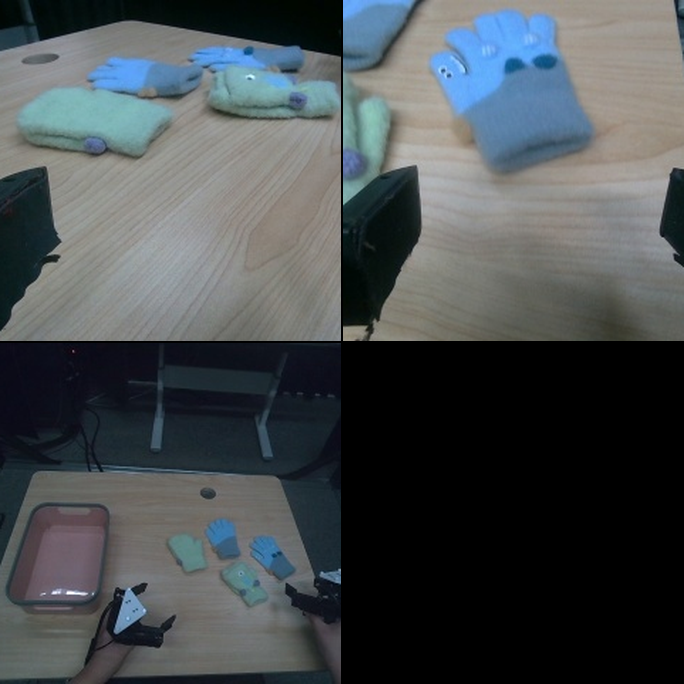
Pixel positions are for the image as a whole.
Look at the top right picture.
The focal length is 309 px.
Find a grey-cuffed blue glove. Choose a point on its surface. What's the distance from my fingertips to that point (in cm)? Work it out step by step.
Where the fingertips would meet: pixel (534, 194), depth ≈ 11.2 cm
Grey-cuffed blue glove: pixel (515, 86), depth ≈ 16.9 cm
Ahead = object depth - fingertip depth = 16.9 - 11.2 = 5.7 cm
Right of the fingertips ≈ -0.6 cm
Down from the fingertips ≈ -5.5 cm
Total distance = √(ahead² + right² + down²) = √(5.7² + (-0.6)² + (-5.5)²) = 7.9 cm
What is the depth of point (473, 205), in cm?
14.5
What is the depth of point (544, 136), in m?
0.140
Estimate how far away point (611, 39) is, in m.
0.205
